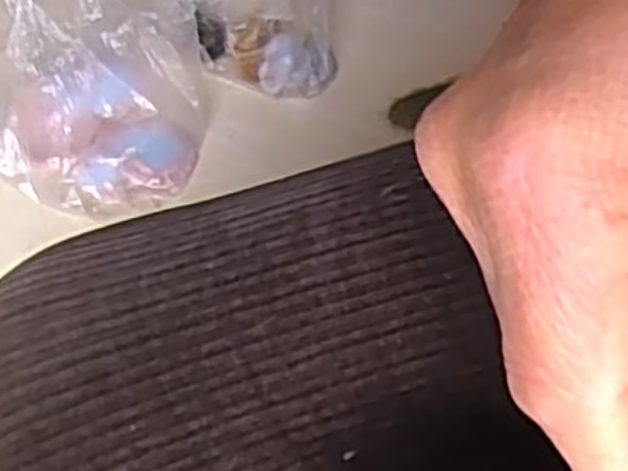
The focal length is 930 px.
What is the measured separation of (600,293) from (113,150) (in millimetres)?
669

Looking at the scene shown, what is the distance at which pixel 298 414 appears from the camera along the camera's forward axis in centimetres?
26.9

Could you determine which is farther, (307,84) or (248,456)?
(307,84)

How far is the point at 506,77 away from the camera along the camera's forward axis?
0.15 meters

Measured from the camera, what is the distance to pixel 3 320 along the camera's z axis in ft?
0.90

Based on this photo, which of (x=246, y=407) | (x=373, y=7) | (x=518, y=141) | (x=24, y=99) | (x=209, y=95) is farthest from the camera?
(x=373, y=7)

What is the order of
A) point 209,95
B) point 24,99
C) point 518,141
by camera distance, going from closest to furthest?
point 518,141 → point 24,99 → point 209,95

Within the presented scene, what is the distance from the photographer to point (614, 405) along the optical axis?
0.505 ft

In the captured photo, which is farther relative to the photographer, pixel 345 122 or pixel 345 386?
pixel 345 122

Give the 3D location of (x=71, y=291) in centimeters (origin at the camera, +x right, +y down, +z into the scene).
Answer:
(-7.2, 1.7, 27.5)

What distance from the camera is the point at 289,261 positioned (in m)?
0.28

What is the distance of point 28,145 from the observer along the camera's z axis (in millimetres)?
773

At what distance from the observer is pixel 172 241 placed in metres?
0.28

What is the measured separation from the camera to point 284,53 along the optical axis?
829 millimetres

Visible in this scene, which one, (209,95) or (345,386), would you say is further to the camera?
(209,95)

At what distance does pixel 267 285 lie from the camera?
0.893ft

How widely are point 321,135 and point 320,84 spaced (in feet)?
0.16

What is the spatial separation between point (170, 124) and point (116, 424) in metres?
0.55

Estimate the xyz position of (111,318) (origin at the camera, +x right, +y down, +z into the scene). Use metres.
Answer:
(-0.059, 0.024, 0.268)

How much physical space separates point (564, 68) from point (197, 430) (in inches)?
6.35

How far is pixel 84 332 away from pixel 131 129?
0.53 m

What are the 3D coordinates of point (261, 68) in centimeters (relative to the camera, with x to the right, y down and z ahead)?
(-4.8, -15.2, 84.4)

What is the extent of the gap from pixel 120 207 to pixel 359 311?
52.5 centimetres
